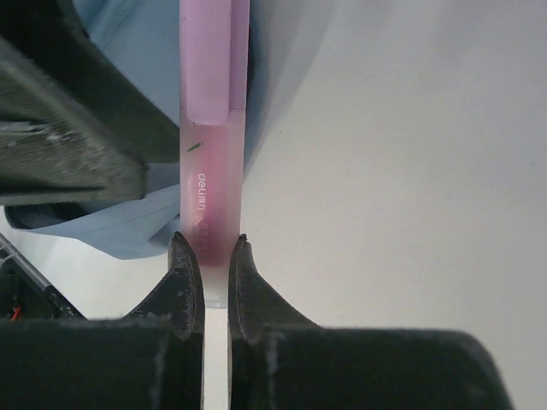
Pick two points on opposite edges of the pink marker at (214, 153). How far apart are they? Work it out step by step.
Actual span ≈ 2.1 cm
Edges: (181, 153), (243, 153)
Span in the image = 243 - 181 = 62 px
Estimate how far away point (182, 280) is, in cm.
9.9
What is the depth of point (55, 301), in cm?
45.5
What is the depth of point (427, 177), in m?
0.261
